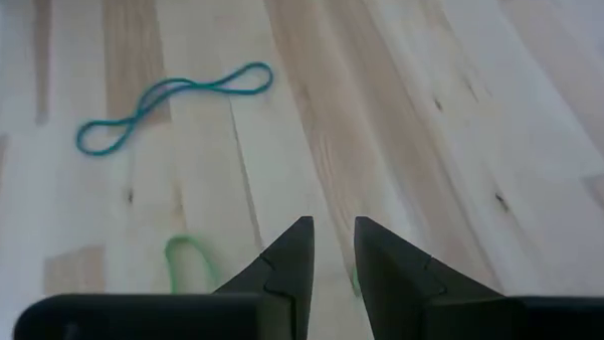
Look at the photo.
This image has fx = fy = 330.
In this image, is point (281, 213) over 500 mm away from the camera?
No.
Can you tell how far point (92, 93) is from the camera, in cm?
24.6 cm.
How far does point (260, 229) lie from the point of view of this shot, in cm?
19.9 cm.
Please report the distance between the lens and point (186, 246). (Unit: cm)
19.8 cm.
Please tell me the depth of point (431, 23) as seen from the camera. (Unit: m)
0.250 m.
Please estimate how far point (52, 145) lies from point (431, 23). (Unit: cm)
29.3 cm.
